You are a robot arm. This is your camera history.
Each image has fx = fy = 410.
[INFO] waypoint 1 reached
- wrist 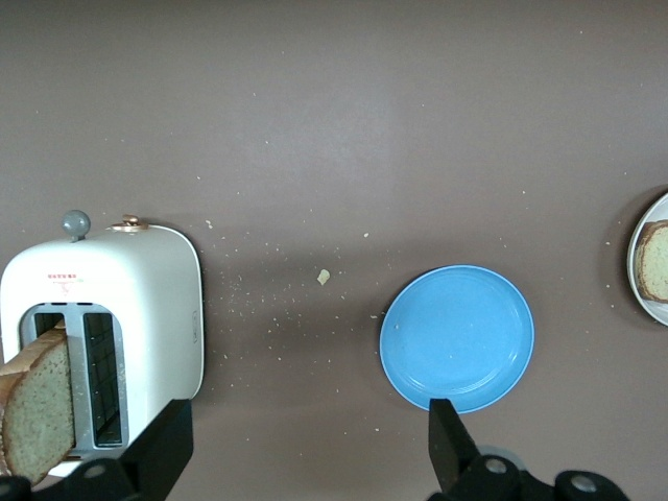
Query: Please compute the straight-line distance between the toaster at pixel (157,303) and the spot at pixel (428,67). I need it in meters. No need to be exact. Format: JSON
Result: {"estimate_m": 0.40}
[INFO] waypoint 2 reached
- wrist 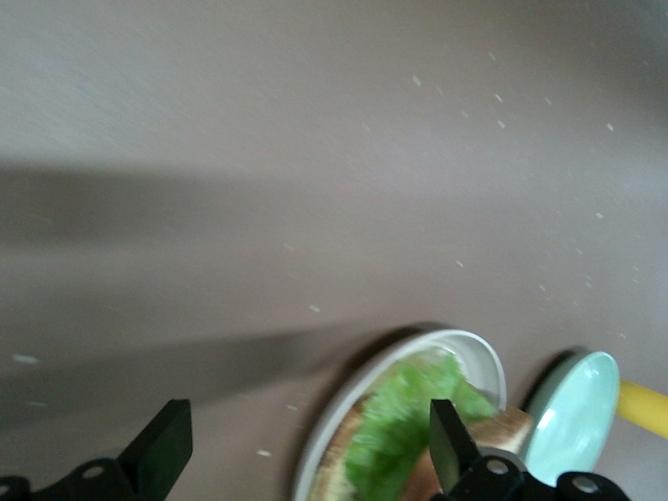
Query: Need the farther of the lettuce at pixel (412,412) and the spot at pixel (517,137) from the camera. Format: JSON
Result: {"estimate": "spot at pixel (517,137)"}
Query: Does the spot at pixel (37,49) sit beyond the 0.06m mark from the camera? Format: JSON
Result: {"estimate": true}
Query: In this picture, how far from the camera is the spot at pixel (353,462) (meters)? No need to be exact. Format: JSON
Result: {"estimate_m": 0.24}
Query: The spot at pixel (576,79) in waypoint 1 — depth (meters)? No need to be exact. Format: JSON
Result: {"estimate_m": 0.49}
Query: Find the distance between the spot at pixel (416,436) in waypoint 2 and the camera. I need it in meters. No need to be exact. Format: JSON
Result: {"estimate_m": 0.26}
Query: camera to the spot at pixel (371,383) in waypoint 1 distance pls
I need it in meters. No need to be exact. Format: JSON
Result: {"estimate_m": 0.54}
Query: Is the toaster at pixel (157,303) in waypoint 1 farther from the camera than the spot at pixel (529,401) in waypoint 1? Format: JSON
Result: {"estimate": false}
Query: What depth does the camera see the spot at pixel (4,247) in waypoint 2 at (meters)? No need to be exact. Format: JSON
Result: {"estimate_m": 0.15}
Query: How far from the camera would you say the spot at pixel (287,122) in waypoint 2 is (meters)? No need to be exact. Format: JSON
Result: {"estimate_m": 0.20}
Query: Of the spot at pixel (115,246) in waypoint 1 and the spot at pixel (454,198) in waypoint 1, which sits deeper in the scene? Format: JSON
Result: {"estimate": "spot at pixel (454,198) in waypoint 1"}
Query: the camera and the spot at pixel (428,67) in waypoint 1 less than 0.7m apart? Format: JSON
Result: {"estimate": true}
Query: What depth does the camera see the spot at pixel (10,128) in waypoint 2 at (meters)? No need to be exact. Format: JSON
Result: {"estimate_m": 0.14}
